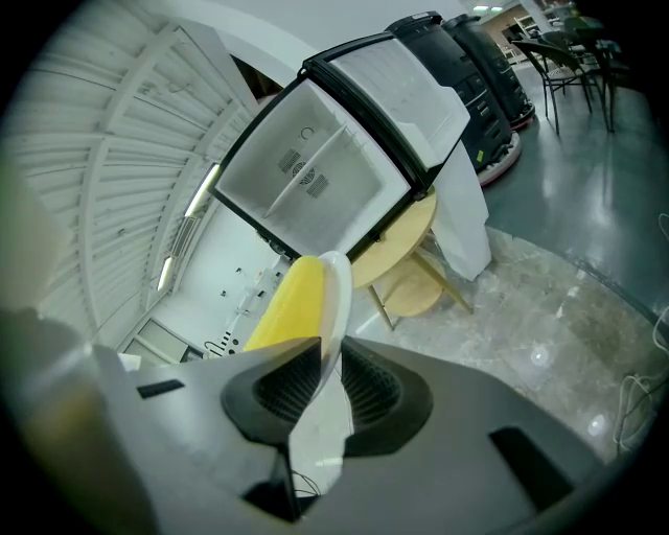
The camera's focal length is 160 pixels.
How far apart, point to point, are pixel [382, 189] and pixel [269, 144]?
A: 659 mm
B: 434 mm
C: 285 mm
D: 1002 mm
B
Let me know the depth of pixel [269, 144].
A: 435 mm
B: 240 mm
C: 790 mm
D: 1435 mm
A
Can you tell how far pixel [215, 163] is from the camera?
A: 755 mm
B: 1525 mm
C: 2167 mm
D: 1073 mm
C
So is pixel [331, 159] further from the camera than 290 mm, would you say?
A: Yes
B: No
A
